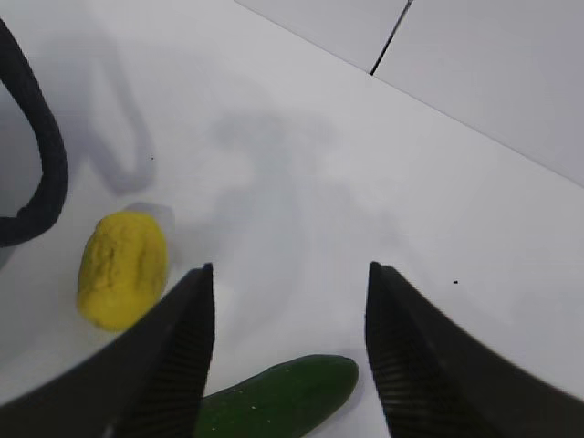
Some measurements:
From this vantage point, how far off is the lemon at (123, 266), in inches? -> 9.4
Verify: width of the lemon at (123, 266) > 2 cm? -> Yes
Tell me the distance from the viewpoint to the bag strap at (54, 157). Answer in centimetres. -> 19.1
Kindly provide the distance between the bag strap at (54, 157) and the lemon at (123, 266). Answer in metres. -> 0.073
